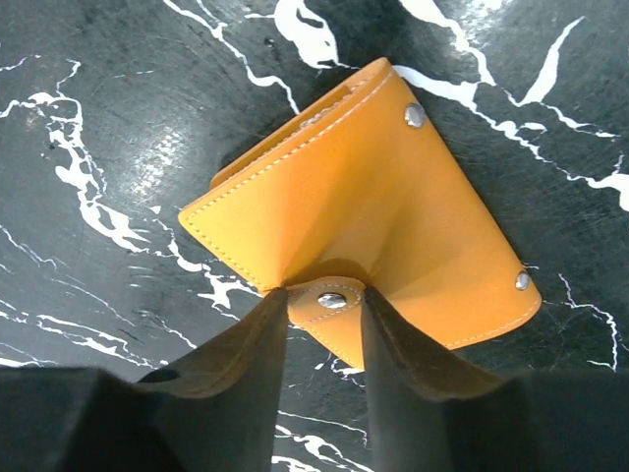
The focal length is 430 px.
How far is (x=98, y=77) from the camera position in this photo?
0.129 meters

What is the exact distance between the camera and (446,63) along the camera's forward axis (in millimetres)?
113

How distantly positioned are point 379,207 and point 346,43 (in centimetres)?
4.6

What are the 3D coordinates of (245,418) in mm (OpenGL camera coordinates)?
(-12, -32, -74)

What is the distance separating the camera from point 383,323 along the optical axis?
0.348ft

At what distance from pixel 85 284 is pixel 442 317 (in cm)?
15.4

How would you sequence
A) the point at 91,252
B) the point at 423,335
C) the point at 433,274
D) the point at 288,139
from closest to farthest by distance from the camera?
the point at 423,335 → the point at 288,139 → the point at 433,274 → the point at 91,252

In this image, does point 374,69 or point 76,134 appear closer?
point 374,69

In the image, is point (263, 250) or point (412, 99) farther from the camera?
point (263, 250)

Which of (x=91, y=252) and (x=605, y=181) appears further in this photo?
(x=91, y=252)

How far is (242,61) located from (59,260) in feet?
0.409

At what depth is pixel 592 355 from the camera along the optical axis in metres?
0.180

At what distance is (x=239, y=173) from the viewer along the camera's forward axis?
12.5 cm

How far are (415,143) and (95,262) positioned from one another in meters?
0.141

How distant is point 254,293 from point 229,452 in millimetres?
118

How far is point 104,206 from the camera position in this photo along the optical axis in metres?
0.161

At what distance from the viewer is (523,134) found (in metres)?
0.122

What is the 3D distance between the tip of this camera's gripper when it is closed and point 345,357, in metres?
0.039

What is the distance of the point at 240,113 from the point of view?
130mm

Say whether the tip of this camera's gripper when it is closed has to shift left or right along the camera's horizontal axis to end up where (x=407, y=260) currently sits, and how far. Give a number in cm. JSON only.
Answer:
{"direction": "right", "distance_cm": 2.7}

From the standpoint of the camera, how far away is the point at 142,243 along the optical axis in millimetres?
171

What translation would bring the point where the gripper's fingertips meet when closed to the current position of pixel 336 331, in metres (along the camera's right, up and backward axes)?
(0.006, -0.016, -0.012)

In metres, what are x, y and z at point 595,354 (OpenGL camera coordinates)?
(0.122, -0.051, -0.179)

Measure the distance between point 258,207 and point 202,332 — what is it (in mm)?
100

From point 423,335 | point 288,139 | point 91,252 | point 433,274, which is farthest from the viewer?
point 91,252

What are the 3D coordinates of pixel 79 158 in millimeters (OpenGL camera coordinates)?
(-81, 27, -149)

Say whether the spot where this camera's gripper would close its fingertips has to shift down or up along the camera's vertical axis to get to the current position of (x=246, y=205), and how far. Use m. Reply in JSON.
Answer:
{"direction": "up", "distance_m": 0.030}
